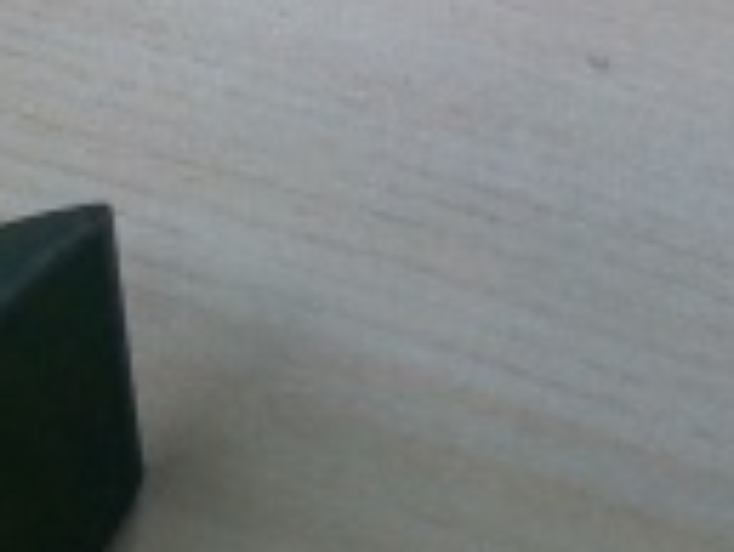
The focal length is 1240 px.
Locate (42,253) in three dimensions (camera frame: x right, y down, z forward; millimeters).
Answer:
(-15, -1, 64)

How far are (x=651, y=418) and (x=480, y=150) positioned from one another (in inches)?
0.87

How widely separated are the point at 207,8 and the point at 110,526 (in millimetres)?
39

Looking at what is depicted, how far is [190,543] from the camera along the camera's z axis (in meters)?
0.077

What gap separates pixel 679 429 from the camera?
7.4cm

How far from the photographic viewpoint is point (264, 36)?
0.091 meters

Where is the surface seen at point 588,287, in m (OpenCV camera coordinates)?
(0.014, 0.001, 0.079)

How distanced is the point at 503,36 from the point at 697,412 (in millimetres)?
31

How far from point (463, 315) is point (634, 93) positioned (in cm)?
2.0

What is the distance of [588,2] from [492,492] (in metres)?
0.036

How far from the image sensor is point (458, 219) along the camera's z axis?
8.3 cm

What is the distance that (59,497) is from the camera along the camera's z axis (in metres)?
0.066

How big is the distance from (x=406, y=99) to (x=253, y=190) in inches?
0.48

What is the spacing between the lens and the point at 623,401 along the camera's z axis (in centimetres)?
7.6

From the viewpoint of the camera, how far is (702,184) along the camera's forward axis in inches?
3.18

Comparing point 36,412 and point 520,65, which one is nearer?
point 36,412

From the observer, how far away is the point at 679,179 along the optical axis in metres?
0.081

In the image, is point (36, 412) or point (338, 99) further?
point (338, 99)

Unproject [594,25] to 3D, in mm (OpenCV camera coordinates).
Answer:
(16, -18, 87)

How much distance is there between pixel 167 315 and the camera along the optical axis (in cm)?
8.3
